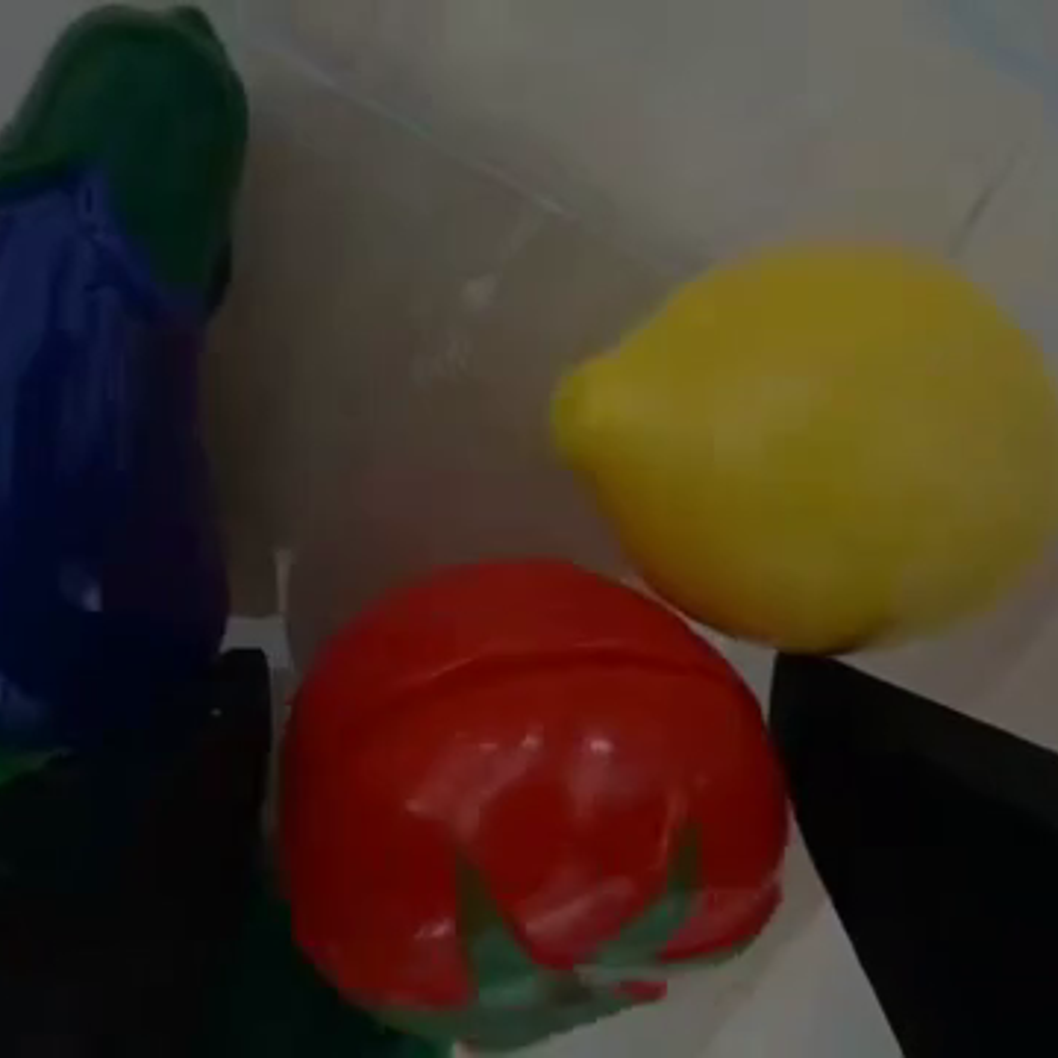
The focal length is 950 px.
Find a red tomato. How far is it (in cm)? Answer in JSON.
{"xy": [518, 780], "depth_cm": 8.0}
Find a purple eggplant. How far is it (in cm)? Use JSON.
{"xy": [33, 501], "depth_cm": 8.4}
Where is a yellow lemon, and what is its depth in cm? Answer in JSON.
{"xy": [830, 442], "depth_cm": 8.8}
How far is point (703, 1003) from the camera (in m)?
0.16
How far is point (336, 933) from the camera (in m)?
0.08
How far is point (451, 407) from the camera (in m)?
0.12
